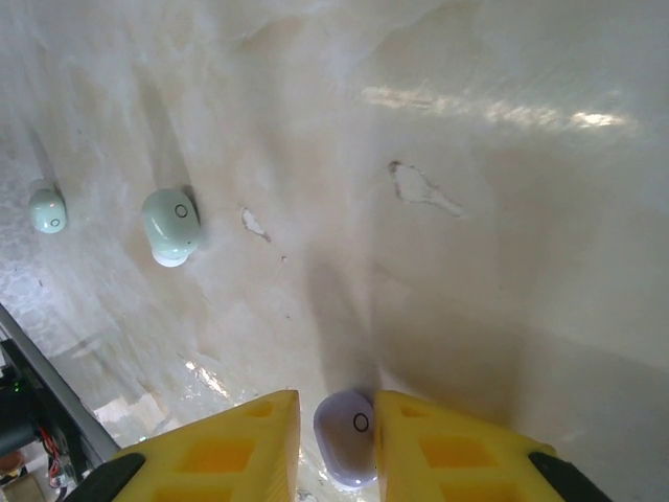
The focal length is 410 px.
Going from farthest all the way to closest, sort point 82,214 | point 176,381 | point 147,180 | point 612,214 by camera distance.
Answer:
point 82,214
point 176,381
point 147,180
point 612,214

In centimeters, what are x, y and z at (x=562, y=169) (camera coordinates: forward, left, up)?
(6.1, -3.4, 1.3)

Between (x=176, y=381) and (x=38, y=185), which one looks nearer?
(x=176, y=381)

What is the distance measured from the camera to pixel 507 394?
0.251 ft

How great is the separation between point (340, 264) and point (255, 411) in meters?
0.037

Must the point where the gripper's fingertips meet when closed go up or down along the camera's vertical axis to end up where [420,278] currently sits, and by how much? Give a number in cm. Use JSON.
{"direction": "up", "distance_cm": 3.1}

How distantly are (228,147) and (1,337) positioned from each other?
51.3 centimetres

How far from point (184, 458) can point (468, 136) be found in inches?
2.73

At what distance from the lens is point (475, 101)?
6.6 centimetres

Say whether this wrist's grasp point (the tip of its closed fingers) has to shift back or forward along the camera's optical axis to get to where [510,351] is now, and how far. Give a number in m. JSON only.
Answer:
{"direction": "back", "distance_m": 0.019}

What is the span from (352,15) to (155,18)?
0.073 m

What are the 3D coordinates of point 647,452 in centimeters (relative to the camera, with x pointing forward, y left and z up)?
(6.3, -4.9, -3.1)

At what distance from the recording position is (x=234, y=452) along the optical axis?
0.231 feet

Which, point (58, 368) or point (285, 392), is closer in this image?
point (285, 392)

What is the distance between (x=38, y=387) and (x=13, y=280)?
0.351 feet

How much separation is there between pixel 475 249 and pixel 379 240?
2.1cm

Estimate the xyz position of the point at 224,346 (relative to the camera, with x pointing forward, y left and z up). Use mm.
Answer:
(142, 38, -32)

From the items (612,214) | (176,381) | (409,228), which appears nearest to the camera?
(612,214)

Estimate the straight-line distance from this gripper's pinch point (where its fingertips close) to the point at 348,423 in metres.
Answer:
0.004

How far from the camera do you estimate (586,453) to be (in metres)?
0.070

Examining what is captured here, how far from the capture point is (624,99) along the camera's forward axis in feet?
0.177

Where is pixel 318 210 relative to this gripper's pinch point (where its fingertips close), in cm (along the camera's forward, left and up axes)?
(0.2, 0.4, 4.6)

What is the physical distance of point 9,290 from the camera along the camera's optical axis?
0.381 meters

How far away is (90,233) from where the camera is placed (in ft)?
0.656

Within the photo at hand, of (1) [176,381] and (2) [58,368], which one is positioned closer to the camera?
(1) [176,381]

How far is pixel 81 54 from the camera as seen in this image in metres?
0.154

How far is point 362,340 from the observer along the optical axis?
0.321 feet
